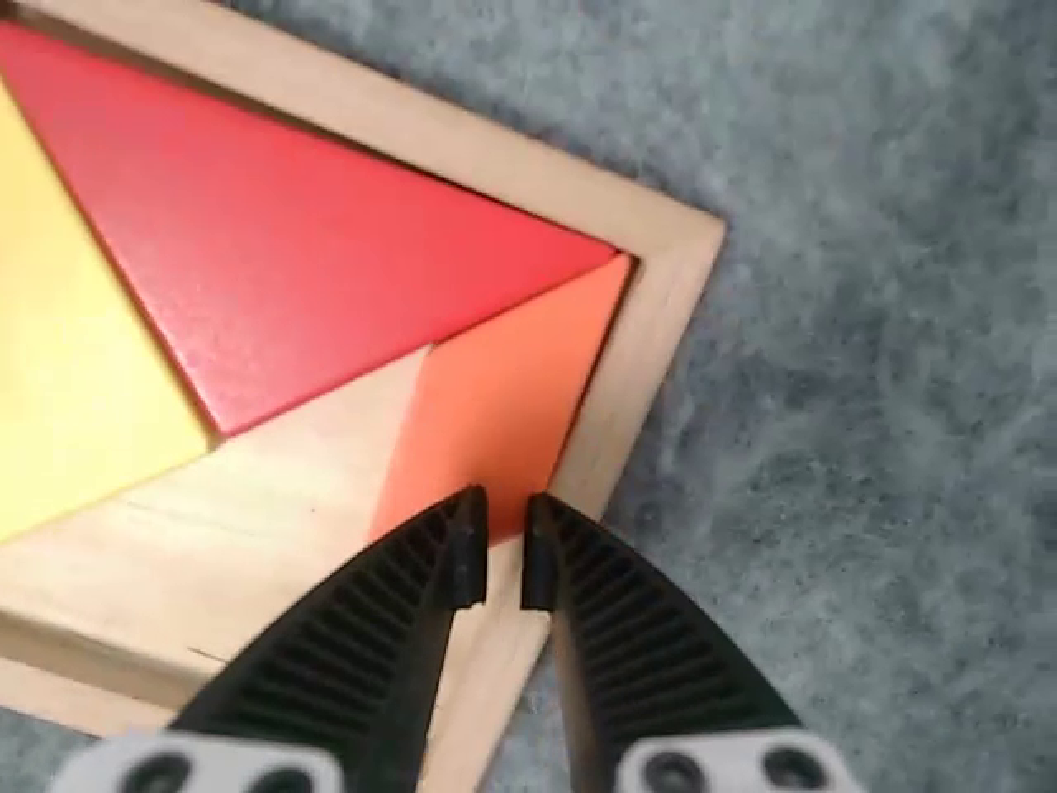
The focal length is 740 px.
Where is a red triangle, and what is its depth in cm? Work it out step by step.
Location: (291, 260)
Edges: (207, 411), (309, 134)
Apparent size = sqrt((309 - 207)**2 + (411 - 134)**2) = 295 px
Physical size ~ 4.9 cm
Depth = focal length * physical size / apparent size = 740 * 4.9 / 295 = 12.3 cm
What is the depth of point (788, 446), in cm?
13.3
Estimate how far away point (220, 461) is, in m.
0.132
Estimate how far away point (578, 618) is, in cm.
9.7
